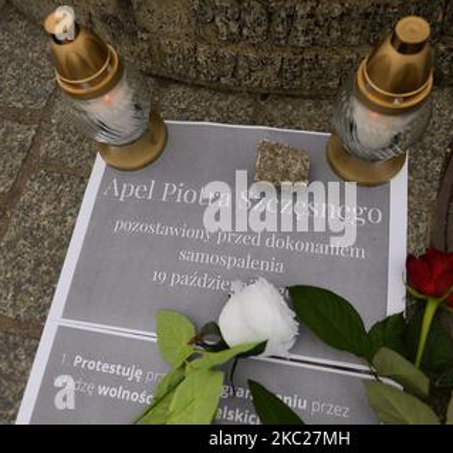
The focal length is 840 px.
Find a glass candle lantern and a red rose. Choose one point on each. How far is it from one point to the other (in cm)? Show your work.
Glass candle lantern: pixel (384, 107), depth ≈ 67.8 cm
Red rose: pixel (443, 276), depth ≈ 69.4 cm
Offset across the image ≈ 14.7 cm
Depth offset = 69.4 − 67.8 = 1.6 cm
Straight-line distance = √(offset across the image² + depth offset²) = √(14.7² + 1.6²) = 14.8 cm
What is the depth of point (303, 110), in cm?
86.2
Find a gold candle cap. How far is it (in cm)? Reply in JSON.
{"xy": [398, 68], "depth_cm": 64.9}
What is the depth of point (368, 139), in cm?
73.1
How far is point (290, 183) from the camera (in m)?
0.801
